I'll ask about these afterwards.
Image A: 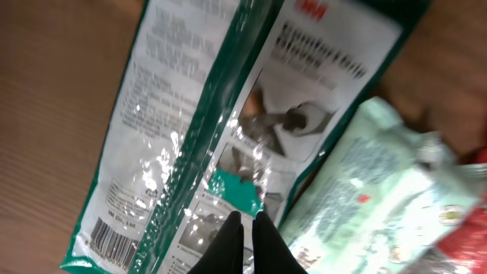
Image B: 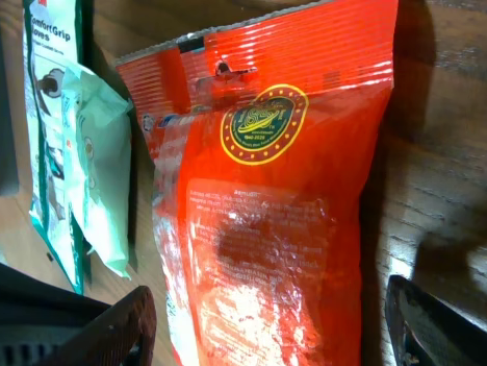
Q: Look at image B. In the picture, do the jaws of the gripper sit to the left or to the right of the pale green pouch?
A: right
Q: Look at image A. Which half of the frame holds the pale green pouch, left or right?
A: right
